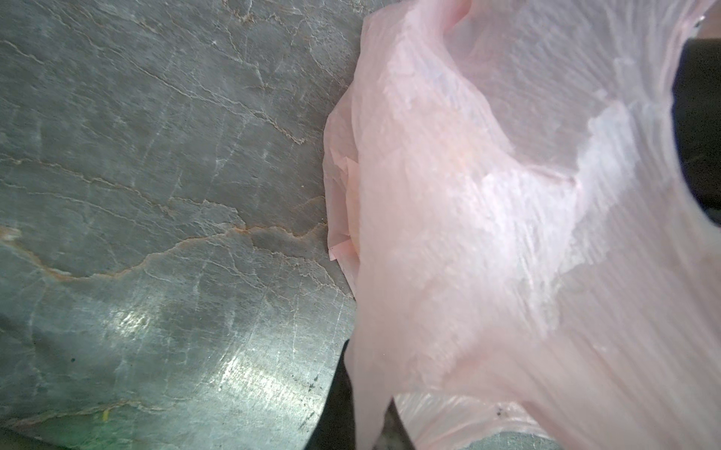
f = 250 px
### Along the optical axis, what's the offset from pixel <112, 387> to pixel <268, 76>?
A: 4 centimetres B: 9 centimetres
A

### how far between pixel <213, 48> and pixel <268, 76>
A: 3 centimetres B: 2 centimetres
A

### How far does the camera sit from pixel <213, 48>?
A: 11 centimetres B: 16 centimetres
B

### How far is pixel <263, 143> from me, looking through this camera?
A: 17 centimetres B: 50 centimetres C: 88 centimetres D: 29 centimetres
A

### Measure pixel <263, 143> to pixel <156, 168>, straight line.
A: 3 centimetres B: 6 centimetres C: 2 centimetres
B

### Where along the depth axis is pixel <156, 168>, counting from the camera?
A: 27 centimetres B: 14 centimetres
B

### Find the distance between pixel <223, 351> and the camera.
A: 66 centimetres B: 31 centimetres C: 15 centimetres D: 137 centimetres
C

